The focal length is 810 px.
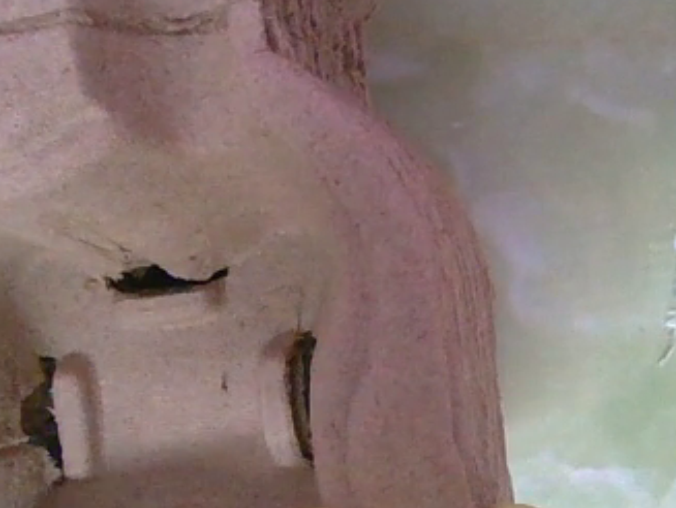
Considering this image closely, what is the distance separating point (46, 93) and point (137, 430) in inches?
2.56

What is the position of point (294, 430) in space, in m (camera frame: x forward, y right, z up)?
(0.129, -0.007, -0.028)

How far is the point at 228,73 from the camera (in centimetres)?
9.6

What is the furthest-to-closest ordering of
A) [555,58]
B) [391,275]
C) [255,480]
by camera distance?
[555,58]
[255,480]
[391,275]

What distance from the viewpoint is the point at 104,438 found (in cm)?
14.0

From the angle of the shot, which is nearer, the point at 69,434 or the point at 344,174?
the point at 344,174

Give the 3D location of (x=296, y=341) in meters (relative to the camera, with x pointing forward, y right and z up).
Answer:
(0.130, -0.006, -0.014)

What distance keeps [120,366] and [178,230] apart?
3.3cm

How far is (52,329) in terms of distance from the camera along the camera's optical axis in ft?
0.460

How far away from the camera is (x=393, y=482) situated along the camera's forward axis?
3.34 inches

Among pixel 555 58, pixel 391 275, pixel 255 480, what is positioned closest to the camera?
pixel 391 275

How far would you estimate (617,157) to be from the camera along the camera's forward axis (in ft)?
0.547

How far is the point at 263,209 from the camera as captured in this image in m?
0.116

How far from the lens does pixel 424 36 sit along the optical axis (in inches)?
6.96

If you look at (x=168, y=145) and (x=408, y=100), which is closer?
(x=168, y=145)

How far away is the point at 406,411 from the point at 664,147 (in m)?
0.108

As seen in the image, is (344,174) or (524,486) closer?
(344,174)

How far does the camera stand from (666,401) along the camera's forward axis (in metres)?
0.166

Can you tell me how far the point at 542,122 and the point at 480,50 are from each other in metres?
0.021

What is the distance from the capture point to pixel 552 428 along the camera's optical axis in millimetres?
173

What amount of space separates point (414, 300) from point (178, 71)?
1.59 inches

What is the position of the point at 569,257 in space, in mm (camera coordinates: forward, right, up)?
(170, 50, -1)

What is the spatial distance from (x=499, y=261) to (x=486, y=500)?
9.3cm
